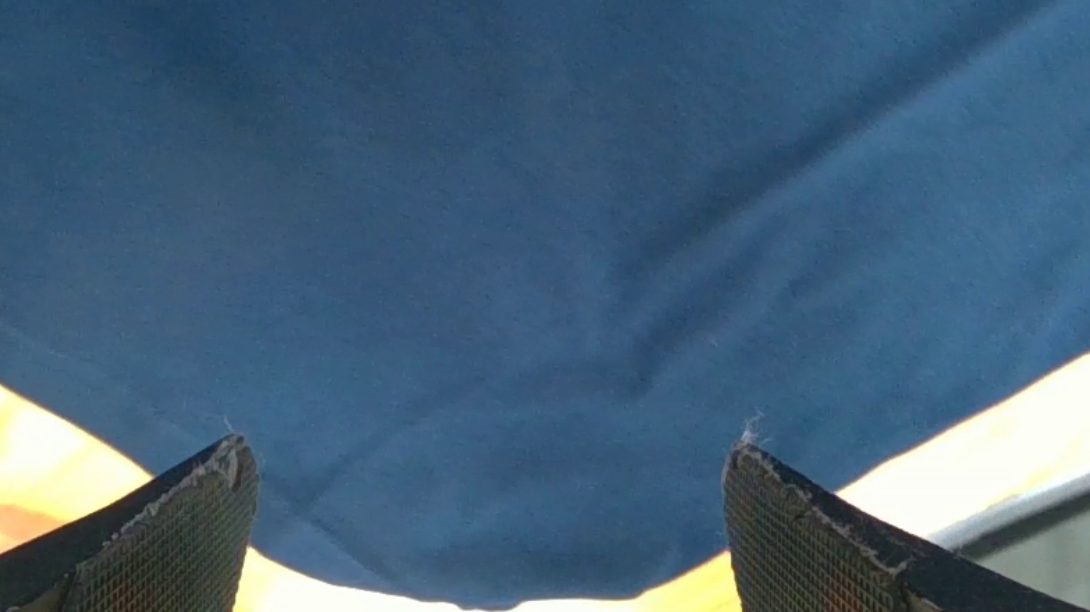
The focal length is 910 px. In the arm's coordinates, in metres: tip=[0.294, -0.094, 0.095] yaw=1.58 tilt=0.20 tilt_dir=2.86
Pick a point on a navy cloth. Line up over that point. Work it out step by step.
Navy cloth: at (468, 162)
Where the gripper would land: (469, 193)
Error right in the image ≈ -0.001 m
Error up in the image ≈ 0.009 m
Image right, in the arm's axes = (cos(yaw), sin(yaw)) = (cos(1.58), sin(1.58)) = (-0.009, 1.000)
Image up, in the arm's axes = (-sin(yaw), cos(yaw)) = (-1.000, -0.009)
Move = error right × image right + error up × image up = -0.001 × (-0.009, 1.000) + 0.009 × (-1.000, -0.009) = (-0.009, -0.001) m
Goal = tip + move = (0.294, -0.094) + (-0.009, -0.001) = (0.285, -0.095) m
Distance to move = √((-0.009)² + (-0.001)²) = 0.009 m
Lined up to begin with (within 0.02 m)? 0.009 < 0.02, so yes
